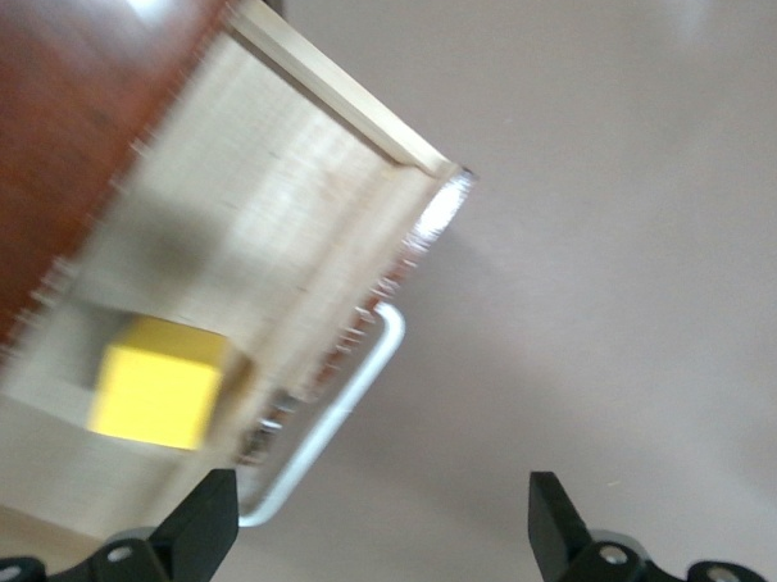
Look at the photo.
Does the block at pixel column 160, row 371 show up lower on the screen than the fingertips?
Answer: no
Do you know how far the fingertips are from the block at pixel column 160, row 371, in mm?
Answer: ~140 millimeters
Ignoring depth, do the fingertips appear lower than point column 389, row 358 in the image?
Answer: yes
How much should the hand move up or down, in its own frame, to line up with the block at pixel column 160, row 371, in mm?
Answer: up: 25 millimeters
